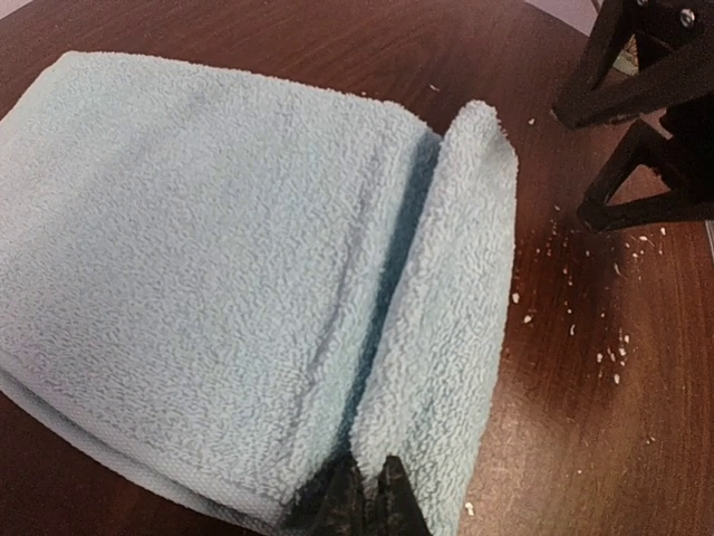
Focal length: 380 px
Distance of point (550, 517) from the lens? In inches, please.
Approx. 4.1 inches.
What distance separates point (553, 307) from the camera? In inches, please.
Approx. 5.8 inches.
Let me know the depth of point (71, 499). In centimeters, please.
Approx. 7.8 centimeters.
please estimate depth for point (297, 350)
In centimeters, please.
Approx. 10.2 centimeters.
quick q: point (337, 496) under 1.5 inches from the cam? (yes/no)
No.
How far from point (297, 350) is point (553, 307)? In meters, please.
Approx. 0.109 meters.
